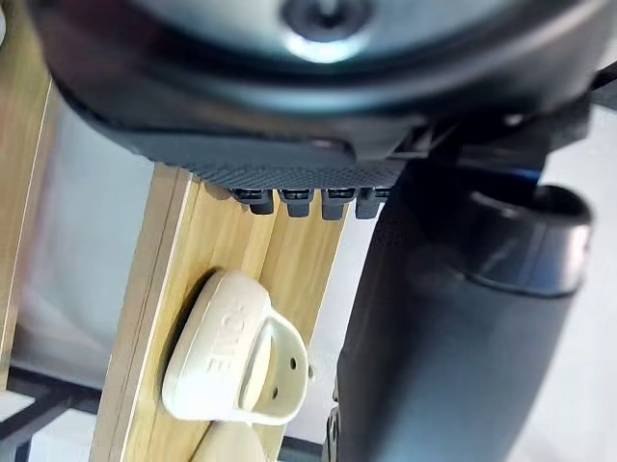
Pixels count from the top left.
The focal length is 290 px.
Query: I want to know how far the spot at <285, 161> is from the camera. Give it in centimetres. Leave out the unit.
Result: 7
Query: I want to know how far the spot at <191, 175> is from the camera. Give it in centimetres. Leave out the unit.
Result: 12
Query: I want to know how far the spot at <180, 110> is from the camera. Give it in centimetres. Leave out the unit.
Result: 5
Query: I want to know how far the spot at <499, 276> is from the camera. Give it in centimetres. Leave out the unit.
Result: 5
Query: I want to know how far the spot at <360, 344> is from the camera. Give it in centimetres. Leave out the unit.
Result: 6
